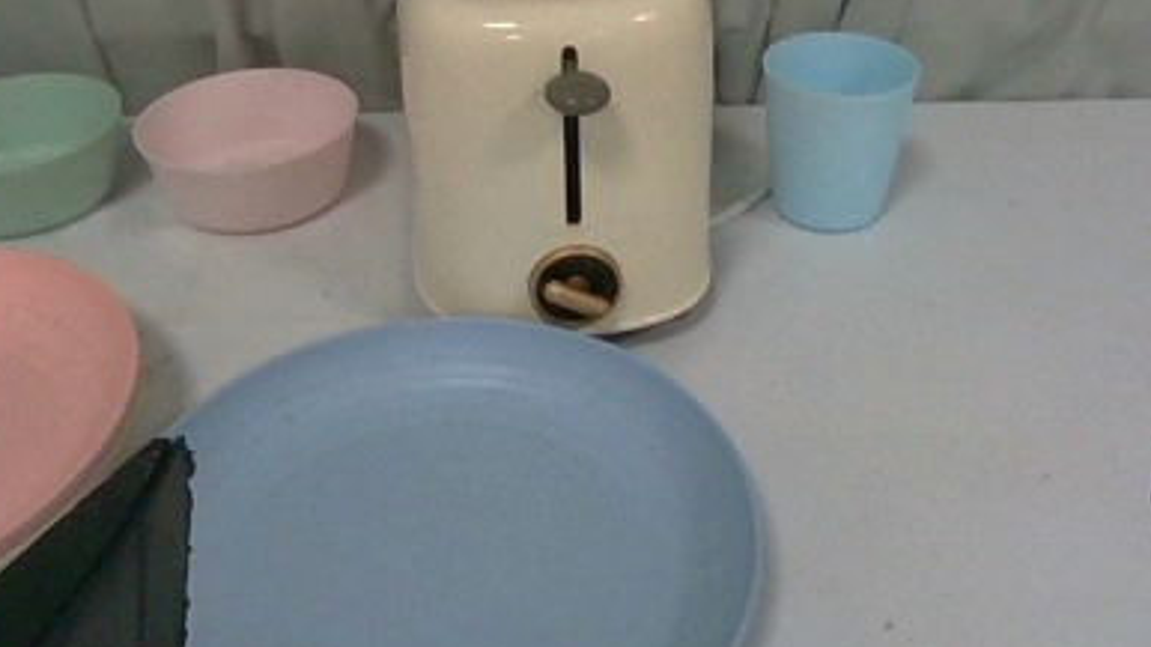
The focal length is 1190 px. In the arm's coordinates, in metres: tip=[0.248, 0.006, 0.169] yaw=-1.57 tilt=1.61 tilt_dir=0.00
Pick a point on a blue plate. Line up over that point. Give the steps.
Blue plate: pixel (475, 579)
Spot straight below the gripper: below the picture
Error right in the picture ≈ -0.036 m
Error up in the picture ≈ 0.222 m
Picture right, in the arm's axes = (cos(yaw), sin(yaw)) = (cos(-1.57), sin(-1.57)) = (0.001, -1.000)
Picture up, in the arm's axes = (-sin(yaw), cos(yaw)) = (1.000, 0.001)
Move = error right · picture right + error up · picture up = -0.036 · (0.001, -1.000) + 0.222 · (1.000, 0.001) = (0.222, 0.036) m
Target = tip + move = (0.248, 0.006) + (0.222, 0.036) = (0.470, 0.042) m
Distance to move = √(0.222² + 0.036²) = 0.225 m
Lined up to begin with (within 0.02 m)? 0.225 ≥ 0.02, so no
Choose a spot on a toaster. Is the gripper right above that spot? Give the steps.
Toaster: pixel (562, 81)
Spot straight below the gripper: below the picture
Error right in the picture ≈ -0.001 m
Error up in the picture ≈ 0.337 m
Picture right, in the arm's axes = (cos(yaw), sin(yaw)) = (cos(-1.57), sin(-1.57)) = (0.001, -1.000)
Picture up, in the arm's axes = (-sin(yaw), cos(yaw)) = (1.000, 0.001)
Move = error right · picture right + error up · picture up = -0.001 · (0.001, -1.000) + 0.337 · (1.000, 0.001) = (0.337, 0.001) m
Target = tip + move = (0.248, 0.006) + (0.337, 0.001) = (0.585, 0.007) m
Distance to move = √(0.337² + 0.001²) = 0.337 m
Lined up (within 0.02 m)? 0.337 ≥ 0.02, so no
